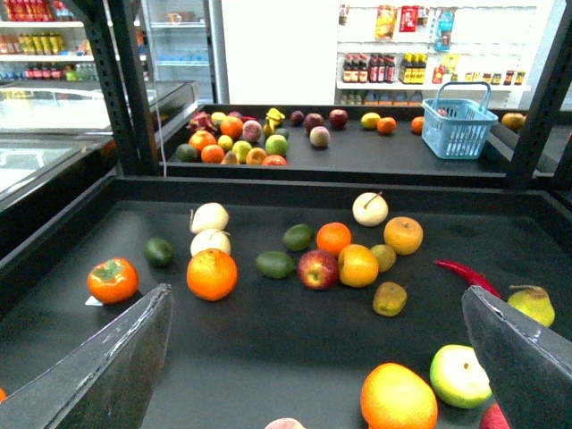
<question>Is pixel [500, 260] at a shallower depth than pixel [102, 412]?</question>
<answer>No.</answer>
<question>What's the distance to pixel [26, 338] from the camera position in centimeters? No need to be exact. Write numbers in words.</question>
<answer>Sixty-two centimetres.</answer>
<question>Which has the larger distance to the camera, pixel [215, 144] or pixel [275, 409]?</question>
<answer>Pixel [215, 144].</answer>
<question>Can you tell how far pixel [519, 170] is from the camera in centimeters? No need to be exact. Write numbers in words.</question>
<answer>Ninety-six centimetres.</answer>
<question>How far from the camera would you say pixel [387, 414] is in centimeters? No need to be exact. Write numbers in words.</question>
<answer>Forty-three centimetres.</answer>
